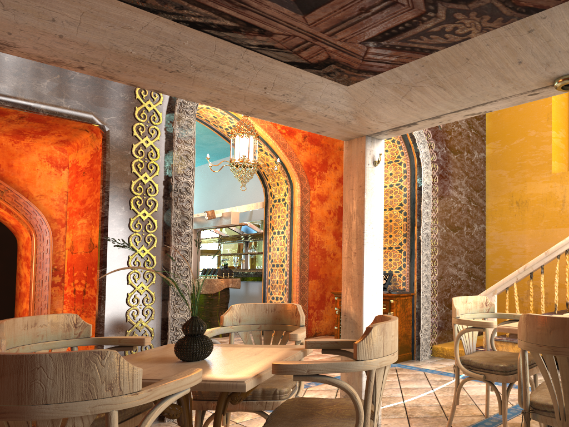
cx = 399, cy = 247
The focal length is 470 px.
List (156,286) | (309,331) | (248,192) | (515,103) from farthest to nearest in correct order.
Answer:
(248,192)
(309,331)
(156,286)
(515,103)

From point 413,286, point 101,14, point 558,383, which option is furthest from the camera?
point 413,286

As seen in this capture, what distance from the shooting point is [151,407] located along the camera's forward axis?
295cm

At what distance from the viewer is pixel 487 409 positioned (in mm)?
4515

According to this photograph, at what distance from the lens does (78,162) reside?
4721 millimetres

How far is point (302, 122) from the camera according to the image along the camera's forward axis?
3.30m

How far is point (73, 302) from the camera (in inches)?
183

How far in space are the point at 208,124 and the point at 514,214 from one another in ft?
20.3

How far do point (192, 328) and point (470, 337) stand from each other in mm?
2588

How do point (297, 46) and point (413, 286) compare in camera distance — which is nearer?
point (297, 46)

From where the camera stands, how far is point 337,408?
2.61 meters

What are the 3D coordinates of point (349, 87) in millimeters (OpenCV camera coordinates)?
(-322, -988, 2926)

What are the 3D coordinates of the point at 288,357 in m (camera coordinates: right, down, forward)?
(-0.60, 0.62, 2.65)

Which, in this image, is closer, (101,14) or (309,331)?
(101,14)

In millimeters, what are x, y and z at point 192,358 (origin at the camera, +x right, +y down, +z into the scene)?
(-1086, 590, 2518)

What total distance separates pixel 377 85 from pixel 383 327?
1469mm

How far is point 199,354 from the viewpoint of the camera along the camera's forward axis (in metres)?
2.52

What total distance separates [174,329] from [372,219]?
2.33 m

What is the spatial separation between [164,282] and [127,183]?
0.98m

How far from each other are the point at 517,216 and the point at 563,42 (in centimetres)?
647

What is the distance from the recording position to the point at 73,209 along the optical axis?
478 cm

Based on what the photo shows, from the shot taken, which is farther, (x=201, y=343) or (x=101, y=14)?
(x=201, y=343)

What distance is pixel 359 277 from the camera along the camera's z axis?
364 cm
